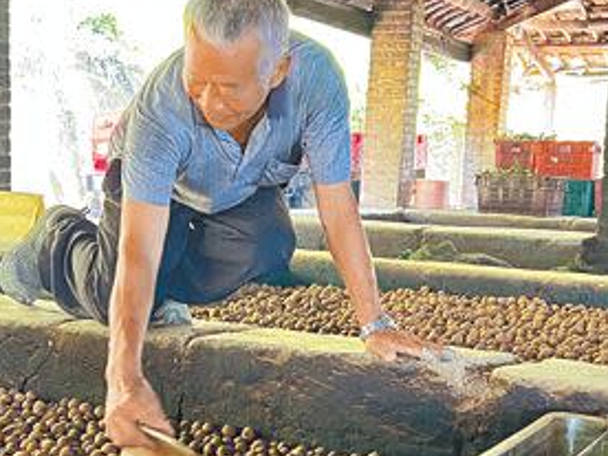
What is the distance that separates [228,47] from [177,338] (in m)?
1.19

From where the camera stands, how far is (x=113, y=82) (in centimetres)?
1532

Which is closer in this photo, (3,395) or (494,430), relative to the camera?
(494,430)

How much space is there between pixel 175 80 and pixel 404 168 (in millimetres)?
9649

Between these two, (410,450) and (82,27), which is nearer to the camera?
(410,450)

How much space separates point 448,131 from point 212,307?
19112mm

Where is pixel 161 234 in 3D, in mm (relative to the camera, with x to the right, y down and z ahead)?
(-356, 17, 2368)

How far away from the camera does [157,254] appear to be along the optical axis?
2.35 metres

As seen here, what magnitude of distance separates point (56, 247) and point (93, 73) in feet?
39.8

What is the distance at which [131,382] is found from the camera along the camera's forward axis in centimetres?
211

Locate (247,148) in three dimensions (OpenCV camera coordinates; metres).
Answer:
(-0.15, -0.21, 2.51)

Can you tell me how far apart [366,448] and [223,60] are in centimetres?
122

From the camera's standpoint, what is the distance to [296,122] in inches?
101

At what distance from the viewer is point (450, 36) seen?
49.8 ft

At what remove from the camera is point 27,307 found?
3341mm

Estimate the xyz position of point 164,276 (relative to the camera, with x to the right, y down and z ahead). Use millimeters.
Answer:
(-443, 154, 2992)

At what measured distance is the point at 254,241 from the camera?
9.72 ft

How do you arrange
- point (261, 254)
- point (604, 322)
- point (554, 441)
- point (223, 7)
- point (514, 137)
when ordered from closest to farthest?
point (223, 7), point (554, 441), point (261, 254), point (604, 322), point (514, 137)

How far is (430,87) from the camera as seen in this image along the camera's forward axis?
24.6 m

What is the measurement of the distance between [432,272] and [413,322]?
0.88 m

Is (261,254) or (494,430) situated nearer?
(494,430)

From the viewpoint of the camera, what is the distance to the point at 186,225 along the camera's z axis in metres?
2.94

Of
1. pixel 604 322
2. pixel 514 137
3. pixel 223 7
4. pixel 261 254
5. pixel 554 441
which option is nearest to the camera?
pixel 223 7
